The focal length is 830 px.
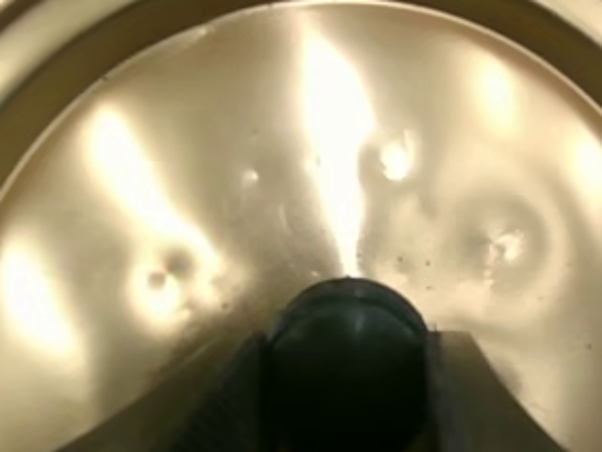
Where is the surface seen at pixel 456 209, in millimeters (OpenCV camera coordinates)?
(28, -3, 146)

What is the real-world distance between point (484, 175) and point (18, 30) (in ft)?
0.281

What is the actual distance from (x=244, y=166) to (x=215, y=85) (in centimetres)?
1.6

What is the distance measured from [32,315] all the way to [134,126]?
0.120 ft

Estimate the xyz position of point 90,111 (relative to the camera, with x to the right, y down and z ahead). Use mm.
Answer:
(-37, -21, 155)

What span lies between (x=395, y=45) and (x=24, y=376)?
0.086 meters

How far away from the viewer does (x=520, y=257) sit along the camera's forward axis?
0.145m

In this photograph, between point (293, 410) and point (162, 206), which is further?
point (162, 206)

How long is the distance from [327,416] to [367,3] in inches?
2.97

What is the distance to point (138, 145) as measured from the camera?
0.152 m

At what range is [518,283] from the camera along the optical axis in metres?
0.145

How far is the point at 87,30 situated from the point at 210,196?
0.036m

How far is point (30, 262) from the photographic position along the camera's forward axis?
0.498 ft

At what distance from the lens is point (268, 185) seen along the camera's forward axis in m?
0.148

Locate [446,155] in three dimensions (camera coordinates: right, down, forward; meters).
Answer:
(0.026, -0.013, 0.147)

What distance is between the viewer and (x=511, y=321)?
144 mm

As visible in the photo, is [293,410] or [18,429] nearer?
[293,410]

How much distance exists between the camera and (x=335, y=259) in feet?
0.474

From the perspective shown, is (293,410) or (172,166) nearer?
(293,410)

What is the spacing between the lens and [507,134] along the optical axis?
0.148 meters

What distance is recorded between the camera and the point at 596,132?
0.148m
